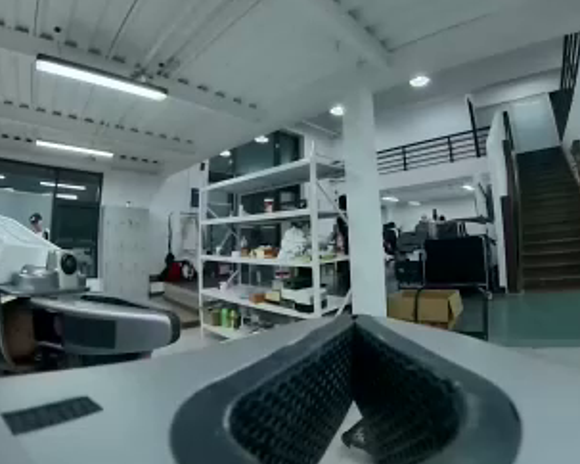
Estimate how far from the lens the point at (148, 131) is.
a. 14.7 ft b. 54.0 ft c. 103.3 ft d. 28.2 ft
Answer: a
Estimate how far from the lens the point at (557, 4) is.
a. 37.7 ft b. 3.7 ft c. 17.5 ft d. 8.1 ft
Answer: b
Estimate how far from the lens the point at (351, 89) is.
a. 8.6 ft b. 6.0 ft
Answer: a
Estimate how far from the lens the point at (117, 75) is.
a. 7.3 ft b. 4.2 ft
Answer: a
